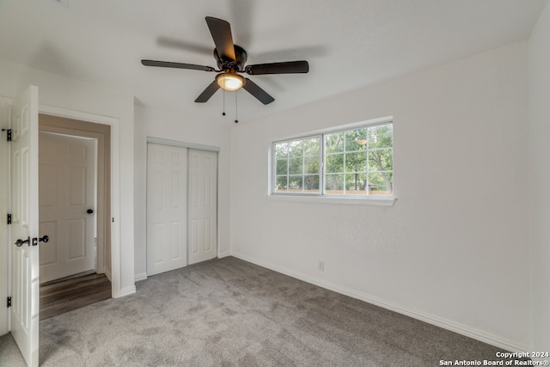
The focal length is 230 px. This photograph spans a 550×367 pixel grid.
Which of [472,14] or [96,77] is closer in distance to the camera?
[472,14]

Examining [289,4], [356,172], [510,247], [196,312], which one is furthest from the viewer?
[356,172]

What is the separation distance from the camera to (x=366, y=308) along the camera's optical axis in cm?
246

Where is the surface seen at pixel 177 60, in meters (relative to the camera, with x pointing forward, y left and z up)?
(2.06, 0.87, 1.09)

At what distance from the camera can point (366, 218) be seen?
262cm

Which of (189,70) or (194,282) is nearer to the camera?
(189,70)

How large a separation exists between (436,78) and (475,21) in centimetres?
62

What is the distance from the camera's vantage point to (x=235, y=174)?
423 centimetres

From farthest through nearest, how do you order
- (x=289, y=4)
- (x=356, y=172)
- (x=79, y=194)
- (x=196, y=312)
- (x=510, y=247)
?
(x=79, y=194) → (x=356, y=172) → (x=196, y=312) → (x=510, y=247) → (x=289, y=4)

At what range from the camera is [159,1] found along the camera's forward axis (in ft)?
4.66

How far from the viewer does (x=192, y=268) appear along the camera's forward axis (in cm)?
360

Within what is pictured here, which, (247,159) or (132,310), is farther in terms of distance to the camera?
(247,159)

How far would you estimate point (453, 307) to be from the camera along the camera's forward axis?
209 cm

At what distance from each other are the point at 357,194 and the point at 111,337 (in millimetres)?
2791

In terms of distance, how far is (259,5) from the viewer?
1.46 metres

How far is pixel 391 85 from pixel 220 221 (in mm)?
3294

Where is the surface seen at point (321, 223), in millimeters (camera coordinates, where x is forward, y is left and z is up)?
(3021, -609, -514)

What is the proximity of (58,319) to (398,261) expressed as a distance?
11.1 ft

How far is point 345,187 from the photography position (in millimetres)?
2924

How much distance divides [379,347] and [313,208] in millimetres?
1621

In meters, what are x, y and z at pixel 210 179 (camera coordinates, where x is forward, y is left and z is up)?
(4.07, 1.14, 0.08)

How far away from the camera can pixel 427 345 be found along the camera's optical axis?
190cm

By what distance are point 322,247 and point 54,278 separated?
365 centimetres
